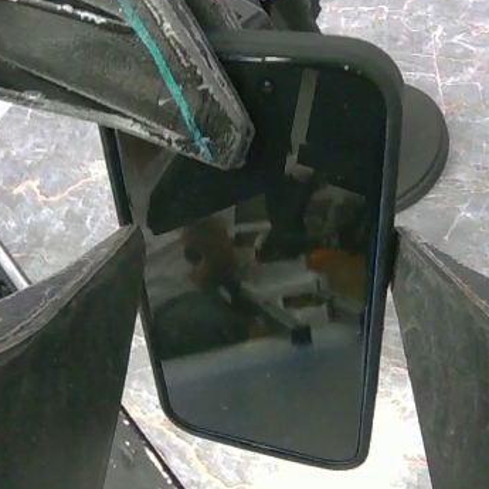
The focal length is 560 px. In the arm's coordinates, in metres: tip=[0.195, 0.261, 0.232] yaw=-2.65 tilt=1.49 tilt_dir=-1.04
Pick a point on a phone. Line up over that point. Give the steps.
Phone: pixel (268, 271)
Going straight down, the gripper lands at: (266, 239)
Error right in the image ≈ -0.002 m
Error up in the image ≈ -0.007 m
Image right, in the arm's axes = (cos(yaw), sin(yaw)) = (cos(-2.65), sin(-2.65)) = (-0.882, -0.472)
Image up, in the arm's axes = (-sin(yaw), cos(yaw)) = (0.472, -0.882)
Move = error right * image right + error up * image up = -0.002 * (-0.882, -0.472) + (-0.007) * (0.472, -0.882) = (-0.002, 0.007) m
Target = tip + move = (0.195, 0.261) + (-0.002, 0.007) = (0.193, 0.268) m
Distance to move = sqrt((-0.002)^2 + 0.007^2) = 0.007 m
Already lined up (within 0.02 m)? 0.007 < 0.02, so yes
